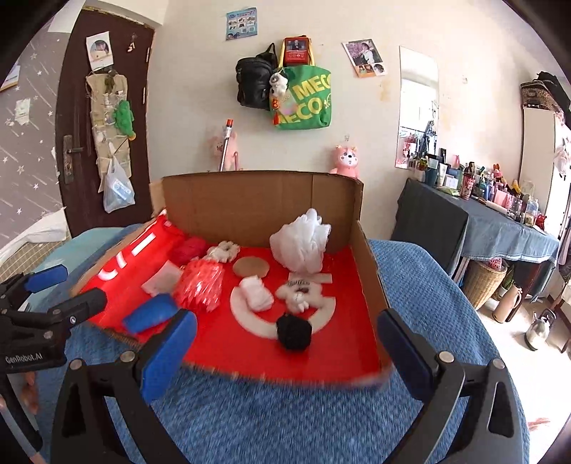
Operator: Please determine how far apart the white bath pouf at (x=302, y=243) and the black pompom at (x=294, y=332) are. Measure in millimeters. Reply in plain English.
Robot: In the real scene, the white bath pouf at (x=302, y=243) and the black pompom at (x=294, y=332) are separated by 127 mm, point to point.
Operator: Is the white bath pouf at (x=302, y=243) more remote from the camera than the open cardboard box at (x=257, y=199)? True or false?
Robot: False
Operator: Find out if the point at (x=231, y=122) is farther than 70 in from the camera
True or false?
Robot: False
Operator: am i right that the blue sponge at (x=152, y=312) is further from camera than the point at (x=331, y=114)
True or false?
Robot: False
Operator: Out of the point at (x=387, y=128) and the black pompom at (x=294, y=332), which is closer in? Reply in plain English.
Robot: The point at (x=387, y=128) and the black pompom at (x=294, y=332) differ in depth, and the closer of them is the black pompom at (x=294, y=332).
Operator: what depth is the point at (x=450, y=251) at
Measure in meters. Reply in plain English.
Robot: The depth of the point at (x=450, y=251) is 0.736 m.
